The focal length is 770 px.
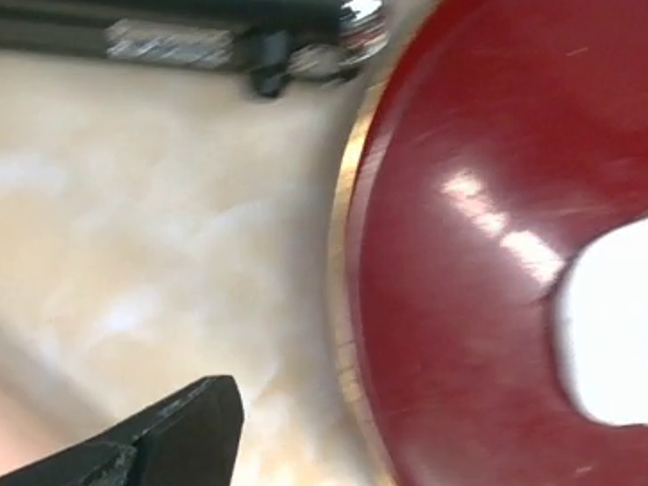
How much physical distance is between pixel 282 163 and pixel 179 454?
176 mm

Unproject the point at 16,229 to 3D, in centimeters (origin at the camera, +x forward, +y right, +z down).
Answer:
(27.5, -9.9, -0.4)

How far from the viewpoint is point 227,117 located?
288 mm

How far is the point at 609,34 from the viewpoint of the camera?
0.308 meters

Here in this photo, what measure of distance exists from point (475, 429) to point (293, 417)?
6.8 centimetres

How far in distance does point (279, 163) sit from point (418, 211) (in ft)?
0.176

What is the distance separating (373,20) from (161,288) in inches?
4.55

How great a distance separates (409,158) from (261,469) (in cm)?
12.5

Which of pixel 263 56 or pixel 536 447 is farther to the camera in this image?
pixel 536 447

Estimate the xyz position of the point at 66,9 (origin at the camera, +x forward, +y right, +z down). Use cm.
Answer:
(23.0, -6.8, -6.3)

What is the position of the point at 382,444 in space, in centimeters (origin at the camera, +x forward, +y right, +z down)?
(26.5, 2.1, 7.0)

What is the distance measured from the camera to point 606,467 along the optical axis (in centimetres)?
28.7

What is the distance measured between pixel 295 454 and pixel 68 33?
154 millimetres

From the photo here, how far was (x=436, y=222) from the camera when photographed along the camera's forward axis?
29.0 cm

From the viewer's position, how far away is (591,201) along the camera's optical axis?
0.981 feet

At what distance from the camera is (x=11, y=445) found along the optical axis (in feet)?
0.787

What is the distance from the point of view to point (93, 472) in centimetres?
10.0

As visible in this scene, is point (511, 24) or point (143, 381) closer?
point (143, 381)

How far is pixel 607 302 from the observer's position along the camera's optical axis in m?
0.286

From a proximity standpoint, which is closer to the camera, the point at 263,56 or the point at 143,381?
the point at 263,56

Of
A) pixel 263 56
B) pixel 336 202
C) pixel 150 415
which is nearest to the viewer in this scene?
pixel 150 415

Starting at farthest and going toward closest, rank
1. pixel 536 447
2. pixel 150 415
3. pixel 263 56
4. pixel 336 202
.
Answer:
1. pixel 536 447
2. pixel 336 202
3. pixel 263 56
4. pixel 150 415

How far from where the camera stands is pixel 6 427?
242mm
